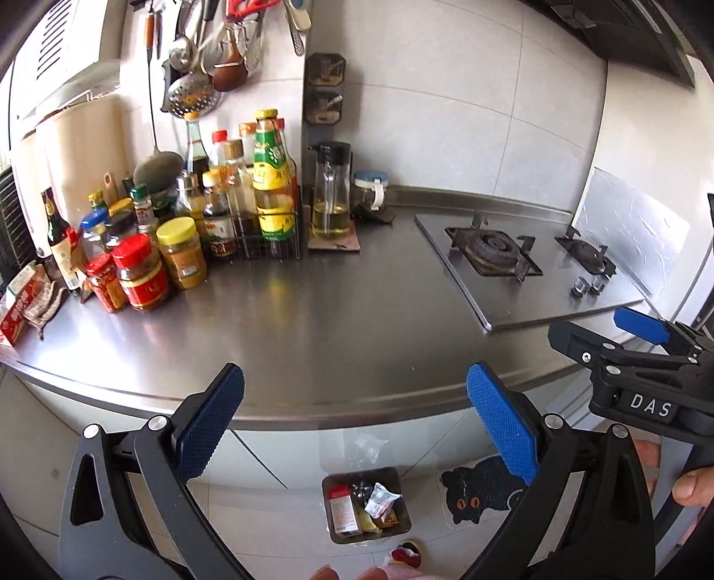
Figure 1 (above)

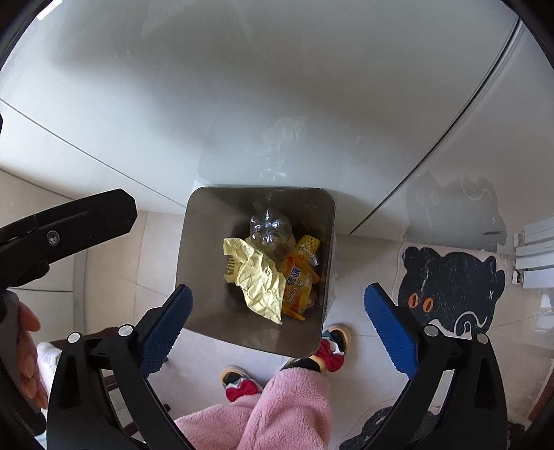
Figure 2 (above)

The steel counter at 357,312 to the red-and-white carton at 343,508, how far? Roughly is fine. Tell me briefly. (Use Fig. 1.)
Looks like 22 inches.
